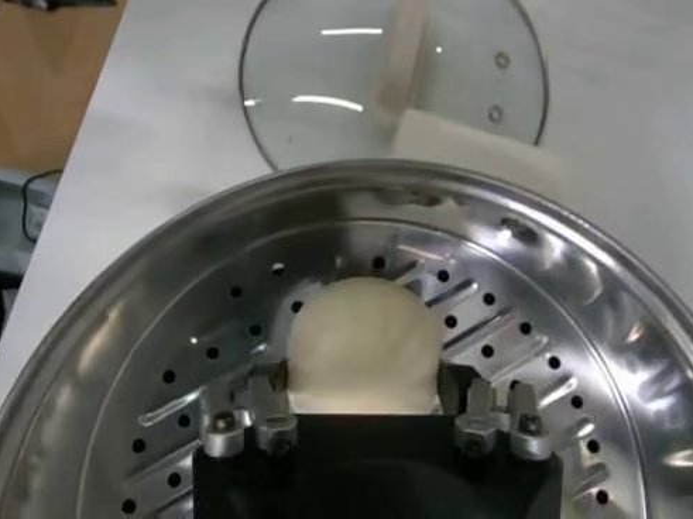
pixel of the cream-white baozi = (357, 343)
